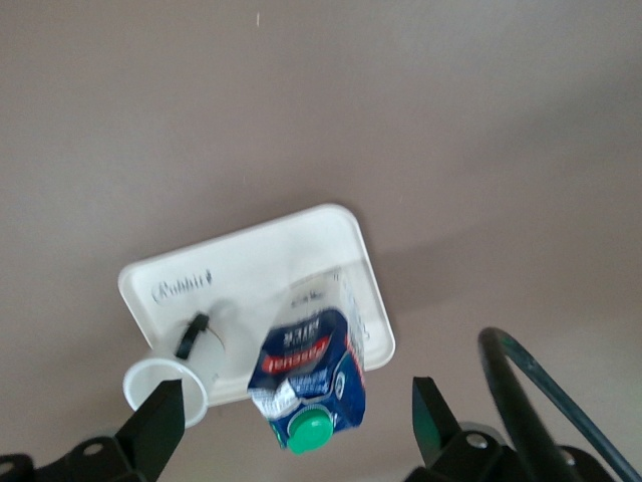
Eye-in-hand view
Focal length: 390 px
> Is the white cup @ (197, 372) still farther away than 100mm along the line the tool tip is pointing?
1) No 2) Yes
2
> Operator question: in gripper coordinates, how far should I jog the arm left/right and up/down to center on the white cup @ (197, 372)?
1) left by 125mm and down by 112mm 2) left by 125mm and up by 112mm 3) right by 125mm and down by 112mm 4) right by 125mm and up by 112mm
1
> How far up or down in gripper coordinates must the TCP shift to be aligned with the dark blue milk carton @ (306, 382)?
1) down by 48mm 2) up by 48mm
1
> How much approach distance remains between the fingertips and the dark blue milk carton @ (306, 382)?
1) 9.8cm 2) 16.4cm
1
